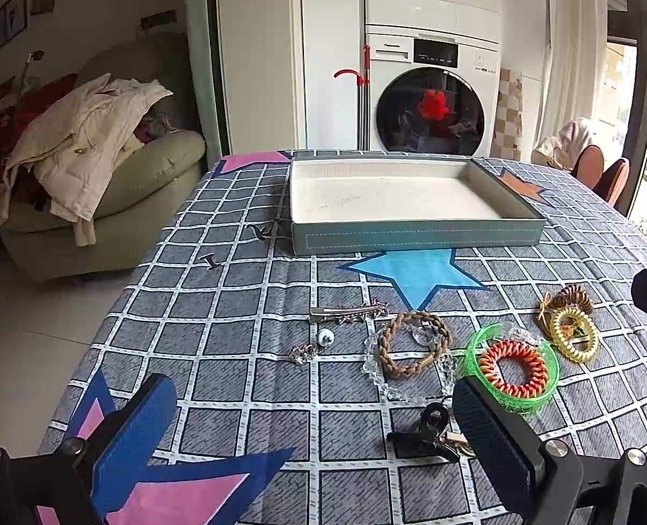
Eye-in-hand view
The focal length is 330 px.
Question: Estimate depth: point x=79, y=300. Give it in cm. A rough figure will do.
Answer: 107

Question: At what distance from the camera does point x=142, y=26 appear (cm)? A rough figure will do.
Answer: 146

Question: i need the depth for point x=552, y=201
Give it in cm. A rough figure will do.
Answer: 46

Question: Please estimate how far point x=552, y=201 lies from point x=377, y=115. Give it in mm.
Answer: 1018

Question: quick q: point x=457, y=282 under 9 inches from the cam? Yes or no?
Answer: no

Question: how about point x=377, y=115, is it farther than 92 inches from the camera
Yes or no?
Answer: no

